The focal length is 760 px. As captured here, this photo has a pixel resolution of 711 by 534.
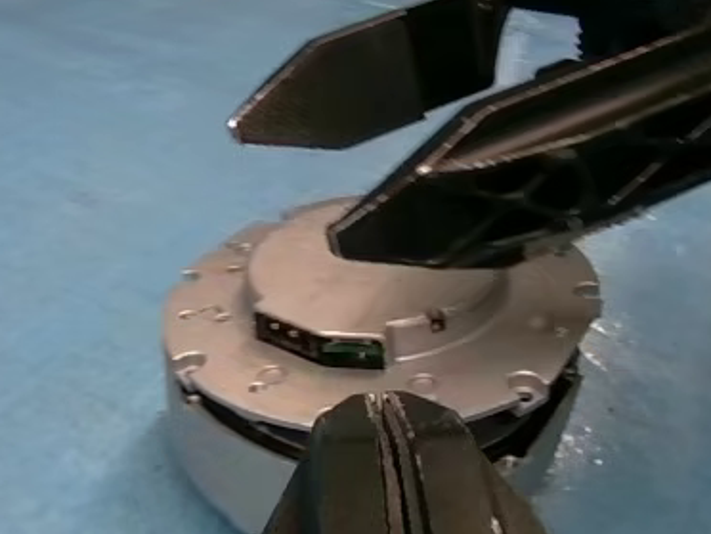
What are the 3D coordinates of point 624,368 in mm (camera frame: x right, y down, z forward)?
(76, 29, 217)

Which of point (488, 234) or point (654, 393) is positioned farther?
point (654, 393)

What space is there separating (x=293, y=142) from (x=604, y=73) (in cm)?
7.1

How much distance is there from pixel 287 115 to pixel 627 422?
0.12 meters

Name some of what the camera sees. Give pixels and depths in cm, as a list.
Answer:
- motor housing (253, 462): 13.2 cm

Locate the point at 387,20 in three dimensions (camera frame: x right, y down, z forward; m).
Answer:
(0.007, -0.053, 0.166)

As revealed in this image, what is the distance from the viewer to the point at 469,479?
0.07 meters

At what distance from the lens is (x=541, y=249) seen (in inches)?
4.91

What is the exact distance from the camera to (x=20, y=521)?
0.479 ft

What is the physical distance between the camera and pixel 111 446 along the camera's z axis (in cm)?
16.8

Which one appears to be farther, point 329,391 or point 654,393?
point 654,393

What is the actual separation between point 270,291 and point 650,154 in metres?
0.07

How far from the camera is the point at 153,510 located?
0.15 metres

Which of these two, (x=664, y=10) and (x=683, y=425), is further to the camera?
(x=683, y=425)

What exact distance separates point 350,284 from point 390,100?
0.169ft

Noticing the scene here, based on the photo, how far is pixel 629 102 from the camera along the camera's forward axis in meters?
0.12

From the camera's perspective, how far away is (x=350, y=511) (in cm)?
7.0

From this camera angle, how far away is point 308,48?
16.1 cm
